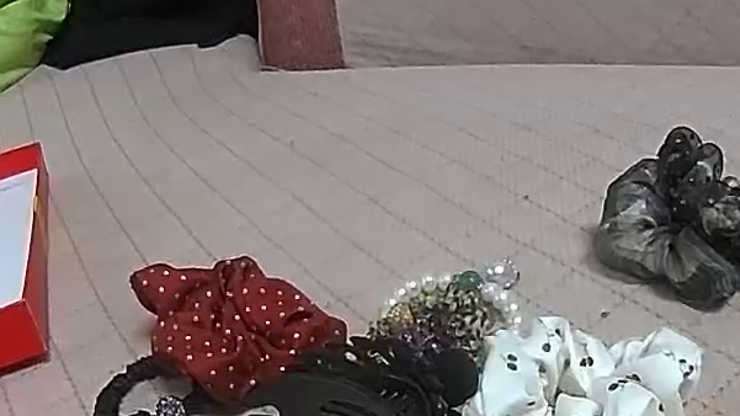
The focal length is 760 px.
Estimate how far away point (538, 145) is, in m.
0.50
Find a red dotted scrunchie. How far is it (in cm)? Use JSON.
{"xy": [238, 326], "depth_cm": 31.1}
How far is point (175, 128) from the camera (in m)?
0.58
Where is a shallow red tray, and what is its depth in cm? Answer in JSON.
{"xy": [10, 326], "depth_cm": 30.8}
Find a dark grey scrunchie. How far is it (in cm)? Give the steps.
Pixel: (693, 228)
Opposite edges: (651, 285), (737, 178)
Size in the image = sqrt((737 - 651)^2 + (285 - 178)^2) = 137 px
Actual size: about 6.8 cm
Depth = focal length * actual size / size in the image = 760 * 6.8 / 137 = 37.7 cm
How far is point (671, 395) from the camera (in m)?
0.25
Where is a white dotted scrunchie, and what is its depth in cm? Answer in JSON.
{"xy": [583, 406], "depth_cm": 24.8}
